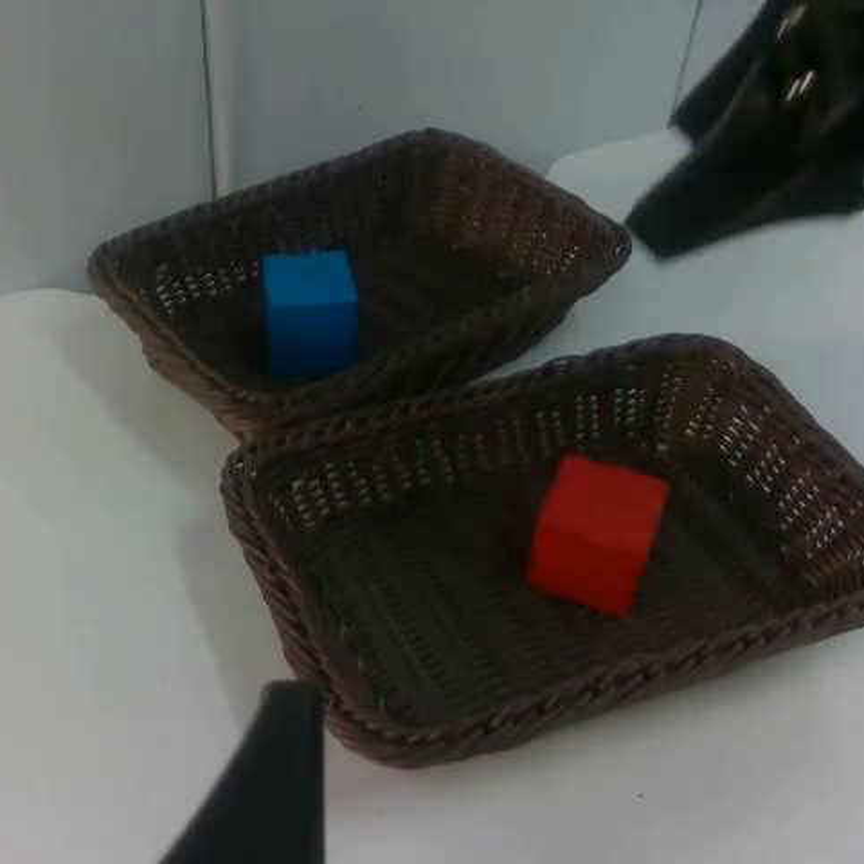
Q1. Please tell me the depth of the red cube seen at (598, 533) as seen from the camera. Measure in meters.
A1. 0.500 m

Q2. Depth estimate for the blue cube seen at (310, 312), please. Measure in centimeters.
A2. 61.7 cm

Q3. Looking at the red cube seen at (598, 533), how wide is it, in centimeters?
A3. 4.9 cm

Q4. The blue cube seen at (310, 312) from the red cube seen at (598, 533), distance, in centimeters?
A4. 20.9 cm

